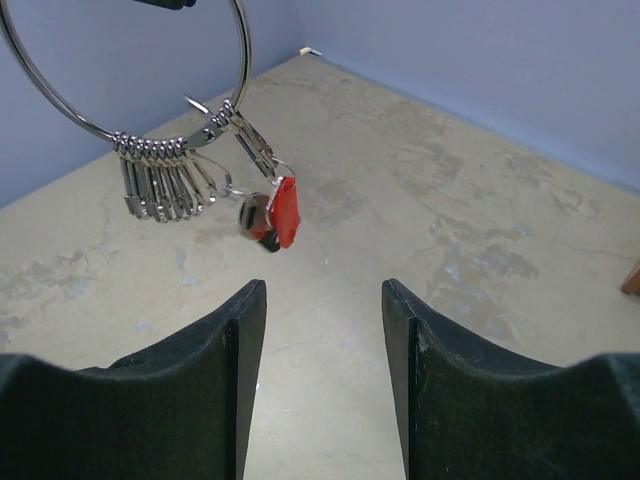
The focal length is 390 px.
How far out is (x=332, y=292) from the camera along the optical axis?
0.426 m

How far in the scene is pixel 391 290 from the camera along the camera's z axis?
0.134m

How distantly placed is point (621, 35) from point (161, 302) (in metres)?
0.588

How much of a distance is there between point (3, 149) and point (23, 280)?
0.225m

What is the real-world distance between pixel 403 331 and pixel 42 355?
0.450m

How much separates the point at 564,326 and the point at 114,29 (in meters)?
0.716

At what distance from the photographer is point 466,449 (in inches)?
2.55

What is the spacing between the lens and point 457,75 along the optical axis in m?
0.607

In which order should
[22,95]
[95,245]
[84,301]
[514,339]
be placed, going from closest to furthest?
[514,339] → [84,301] → [95,245] → [22,95]

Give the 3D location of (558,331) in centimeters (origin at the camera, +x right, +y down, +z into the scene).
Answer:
(22.2, 8.3, 37.3)

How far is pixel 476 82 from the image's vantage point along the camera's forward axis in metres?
0.590

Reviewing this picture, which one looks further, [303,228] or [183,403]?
[303,228]

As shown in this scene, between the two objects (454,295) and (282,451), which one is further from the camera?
(454,295)

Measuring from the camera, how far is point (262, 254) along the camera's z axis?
469 mm

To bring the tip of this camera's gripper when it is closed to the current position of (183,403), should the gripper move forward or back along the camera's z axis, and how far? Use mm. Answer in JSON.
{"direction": "back", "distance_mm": 86}

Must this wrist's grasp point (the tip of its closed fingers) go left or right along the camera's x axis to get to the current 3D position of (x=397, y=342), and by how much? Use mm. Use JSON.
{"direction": "right", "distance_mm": 22}

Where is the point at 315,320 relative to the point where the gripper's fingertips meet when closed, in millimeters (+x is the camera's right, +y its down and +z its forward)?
(-10, 62, 256)

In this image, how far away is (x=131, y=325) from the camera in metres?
0.423

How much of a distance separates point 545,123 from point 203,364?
60.7cm

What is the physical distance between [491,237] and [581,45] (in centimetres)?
25.3

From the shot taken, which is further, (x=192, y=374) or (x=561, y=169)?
(x=561, y=169)

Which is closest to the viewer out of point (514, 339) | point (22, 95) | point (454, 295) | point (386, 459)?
point (386, 459)

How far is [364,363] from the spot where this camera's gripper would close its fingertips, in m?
0.245

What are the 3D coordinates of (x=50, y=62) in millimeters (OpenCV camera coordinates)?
(-394, -261, 554)

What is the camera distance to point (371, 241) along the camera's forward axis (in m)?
0.466

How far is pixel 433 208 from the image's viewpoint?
1.608ft

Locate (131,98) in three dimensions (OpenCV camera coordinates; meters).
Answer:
(-0.327, -0.246, 0.653)
